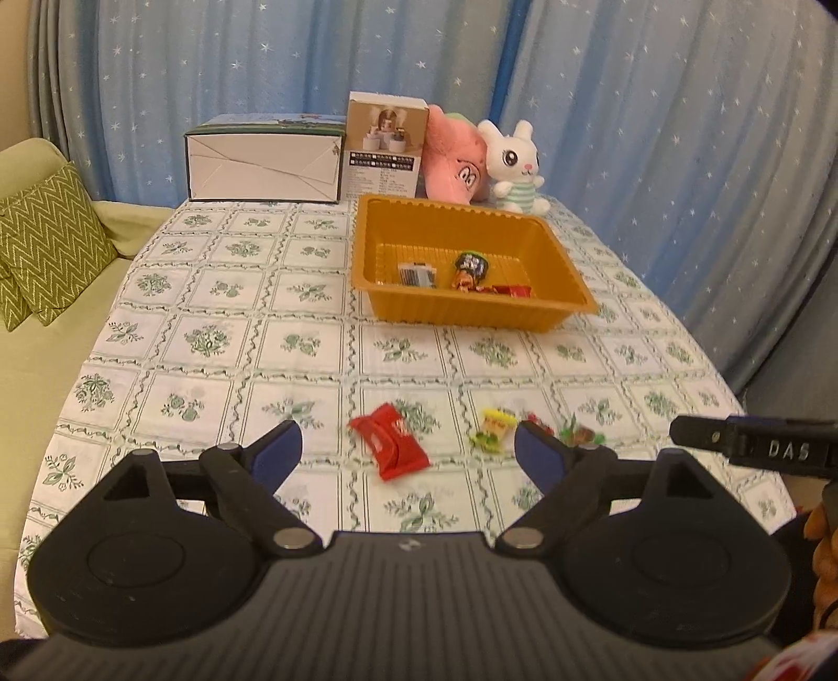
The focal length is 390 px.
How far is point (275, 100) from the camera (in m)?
0.80
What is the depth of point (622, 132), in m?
0.76
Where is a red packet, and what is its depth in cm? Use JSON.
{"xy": [390, 441], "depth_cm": 28.0}
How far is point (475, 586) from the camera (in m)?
0.05
